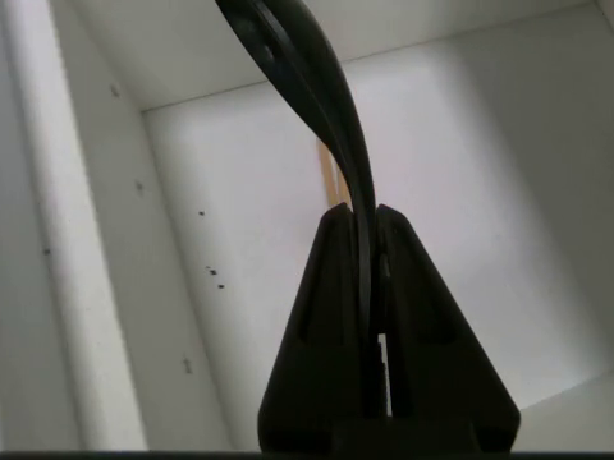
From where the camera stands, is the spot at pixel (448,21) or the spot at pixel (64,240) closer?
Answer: spot at pixel (64,240)
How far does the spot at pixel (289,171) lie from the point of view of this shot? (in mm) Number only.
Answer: 290
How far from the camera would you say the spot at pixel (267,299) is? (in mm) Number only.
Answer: 274
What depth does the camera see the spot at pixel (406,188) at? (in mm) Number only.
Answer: 294
